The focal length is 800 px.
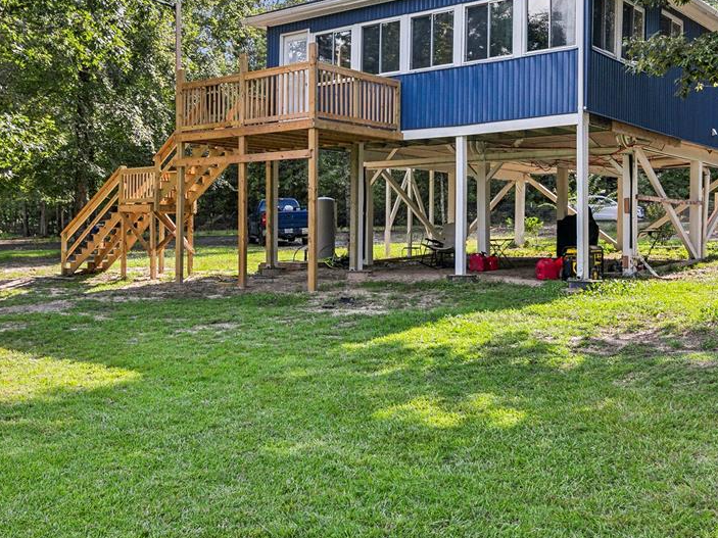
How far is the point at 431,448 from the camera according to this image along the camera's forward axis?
5289mm

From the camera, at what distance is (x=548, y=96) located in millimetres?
13926

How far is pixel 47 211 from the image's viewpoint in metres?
47.2

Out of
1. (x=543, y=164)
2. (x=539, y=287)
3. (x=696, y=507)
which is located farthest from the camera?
(x=543, y=164)

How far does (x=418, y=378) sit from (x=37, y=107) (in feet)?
60.0

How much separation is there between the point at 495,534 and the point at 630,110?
12768 mm

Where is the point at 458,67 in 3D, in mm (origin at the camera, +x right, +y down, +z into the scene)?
(1875, -3809, 15023)

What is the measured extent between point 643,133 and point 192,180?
9.22 metres

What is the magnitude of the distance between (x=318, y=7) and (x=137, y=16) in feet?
15.3

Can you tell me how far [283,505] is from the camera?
4322 millimetres

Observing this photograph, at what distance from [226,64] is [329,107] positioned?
18.5 m

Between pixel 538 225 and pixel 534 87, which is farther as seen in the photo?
pixel 538 225

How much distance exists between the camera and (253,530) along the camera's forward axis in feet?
13.1

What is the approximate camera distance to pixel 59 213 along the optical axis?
142ft

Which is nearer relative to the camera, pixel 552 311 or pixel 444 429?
pixel 444 429

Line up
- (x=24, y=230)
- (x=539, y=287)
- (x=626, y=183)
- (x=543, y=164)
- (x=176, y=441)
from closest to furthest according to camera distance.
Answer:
(x=176, y=441), (x=539, y=287), (x=626, y=183), (x=543, y=164), (x=24, y=230)

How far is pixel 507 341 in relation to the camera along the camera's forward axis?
29.2ft

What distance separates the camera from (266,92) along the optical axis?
14.4 m

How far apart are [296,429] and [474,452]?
1.33 m

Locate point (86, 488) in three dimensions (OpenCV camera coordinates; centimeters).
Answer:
(-157, 126, 459)

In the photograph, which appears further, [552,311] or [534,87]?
[534,87]

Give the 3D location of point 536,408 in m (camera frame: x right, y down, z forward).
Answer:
(1.38, 1.09, 6.21)

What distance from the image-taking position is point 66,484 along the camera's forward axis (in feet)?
15.3
